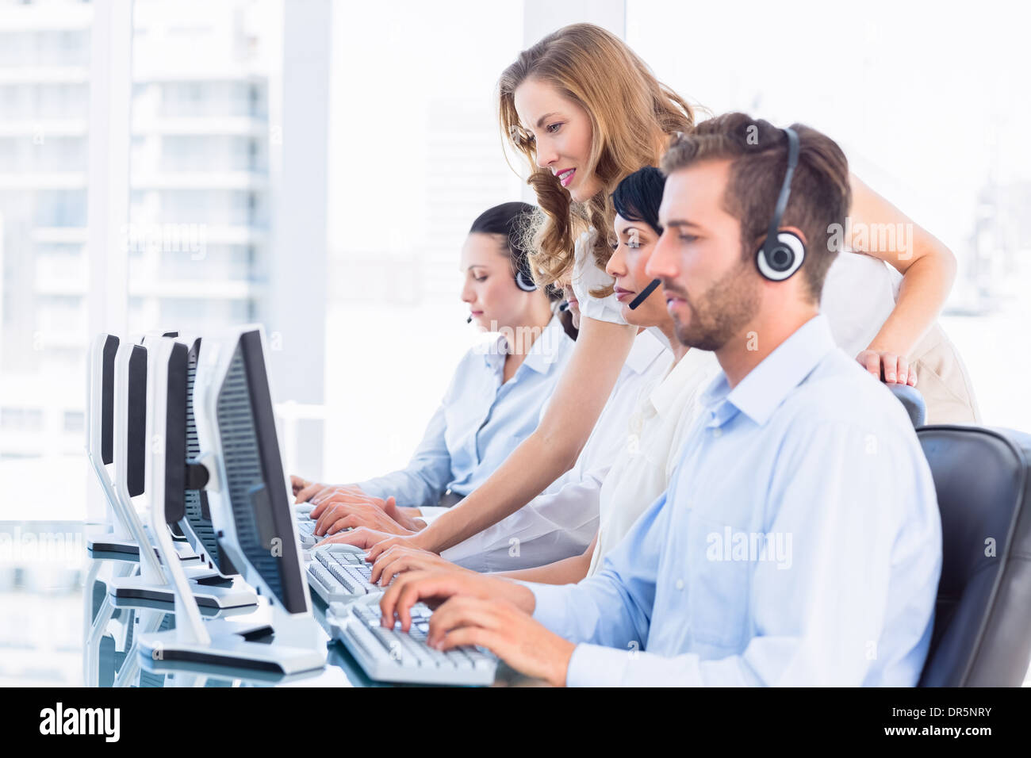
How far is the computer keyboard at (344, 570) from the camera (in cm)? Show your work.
Edges: (307, 573), (371, 573)
True size ≈ 9.8 cm
Size in pixels = 371 - 307 = 64 px
Focal length ≈ 910 px
Distance from the camera = focal length × true size / size in pixels = 910 × 9.8 / 64 = 139.3 cm
